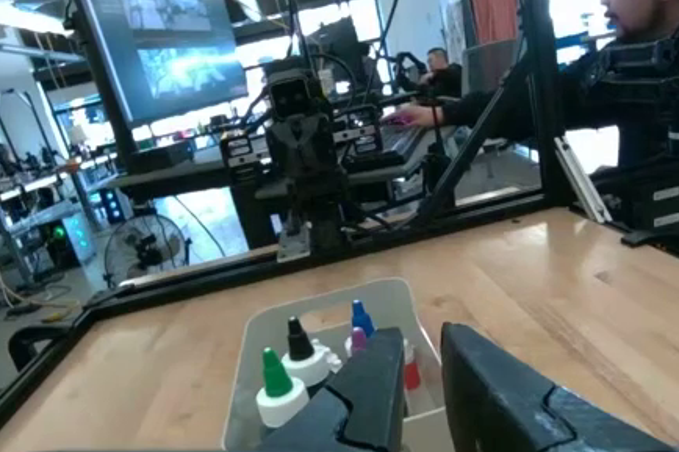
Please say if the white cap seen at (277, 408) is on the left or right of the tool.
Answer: left
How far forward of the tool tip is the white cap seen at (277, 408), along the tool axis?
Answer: approximately 130 millimeters
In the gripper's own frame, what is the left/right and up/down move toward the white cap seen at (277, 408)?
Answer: left 60 millimeters, down 118 millimeters
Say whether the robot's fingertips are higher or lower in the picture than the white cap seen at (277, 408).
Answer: higher
